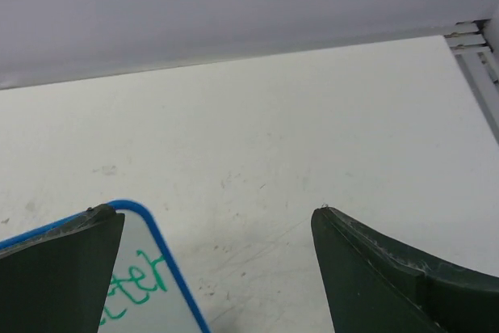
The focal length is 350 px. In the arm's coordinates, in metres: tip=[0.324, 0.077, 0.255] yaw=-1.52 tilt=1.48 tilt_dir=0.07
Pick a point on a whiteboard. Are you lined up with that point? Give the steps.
Whiteboard: at (186, 298)
Going straight down, the gripper lands at: (267, 326)
Gap right in the picture ~ -0.048 m
Gap up in the picture ~ -0.003 m
Picture right, in the arm's axes = (cos(yaw), sin(yaw)) = (cos(-1.52), sin(-1.52)) = (0.051, -0.999)
Picture up, in the arm's axes = (-sin(yaw), cos(yaw)) = (0.999, 0.051)
Move = gap right * picture right + gap up * picture up = -0.048 * (0.051, -0.999) + (-0.003) * (0.999, 0.051) = (-0.005, 0.048) m
New position = tip + move = (0.324, 0.077) + (-0.005, 0.048) = (0.319, 0.125) m
Length of the move = sqrt((-0.005)**2 + 0.048**2) = 0.048 m
Lined up (within 0.02 m)? 0.048 >= 0.02, so no
